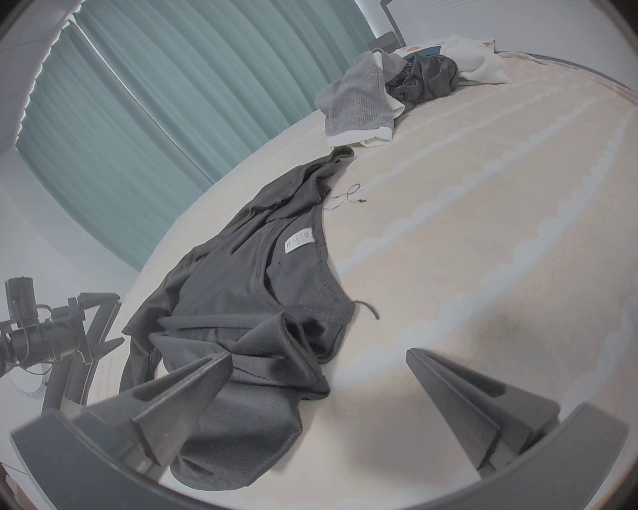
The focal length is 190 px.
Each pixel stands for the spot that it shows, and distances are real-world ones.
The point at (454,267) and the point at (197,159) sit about 69.6 inches from each other.
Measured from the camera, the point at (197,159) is 50.7 inches away.
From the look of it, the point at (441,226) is 4.9 inches from the camera.
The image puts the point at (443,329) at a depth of 3.4 inches.
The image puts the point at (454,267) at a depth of 4.0 inches.
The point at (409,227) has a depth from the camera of 5.5 inches.
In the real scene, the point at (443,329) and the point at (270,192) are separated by 9.5 inches, point to point.
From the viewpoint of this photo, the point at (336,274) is 5.8 inches away.
